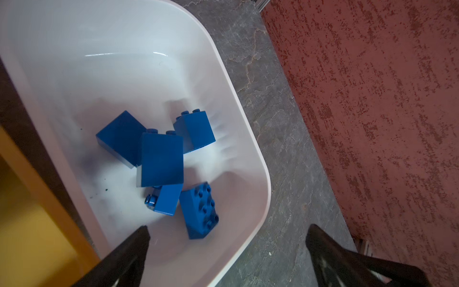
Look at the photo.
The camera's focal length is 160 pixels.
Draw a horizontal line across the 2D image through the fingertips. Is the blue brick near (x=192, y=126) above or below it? Above.
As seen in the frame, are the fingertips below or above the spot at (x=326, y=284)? Above.
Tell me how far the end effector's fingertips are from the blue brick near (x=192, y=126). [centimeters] 12.1 centimeters.
